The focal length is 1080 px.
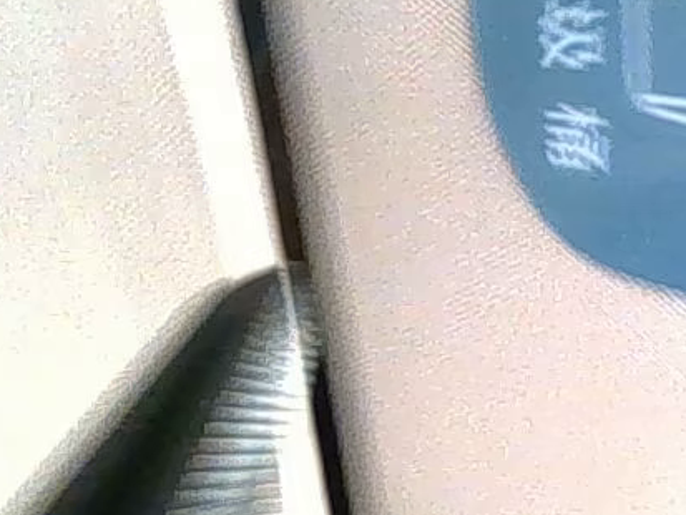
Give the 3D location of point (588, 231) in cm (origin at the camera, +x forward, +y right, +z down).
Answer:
(18.5, 4.3, -0.5)

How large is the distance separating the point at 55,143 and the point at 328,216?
52mm

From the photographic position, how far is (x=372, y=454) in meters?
0.25

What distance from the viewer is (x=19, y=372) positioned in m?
0.28

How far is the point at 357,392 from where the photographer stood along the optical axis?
24.3 cm

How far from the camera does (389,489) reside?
255 millimetres

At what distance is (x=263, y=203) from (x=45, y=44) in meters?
0.05

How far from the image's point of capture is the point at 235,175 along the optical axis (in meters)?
0.20

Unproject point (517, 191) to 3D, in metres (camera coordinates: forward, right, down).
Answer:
(0.190, 0.031, -0.012)

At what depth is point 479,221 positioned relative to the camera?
19.8 cm

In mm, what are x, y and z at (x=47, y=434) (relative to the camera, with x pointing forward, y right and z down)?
(287, -72, 45)

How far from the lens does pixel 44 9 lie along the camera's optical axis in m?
0.20

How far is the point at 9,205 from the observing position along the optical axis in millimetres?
242

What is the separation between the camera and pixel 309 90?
0.671 ft
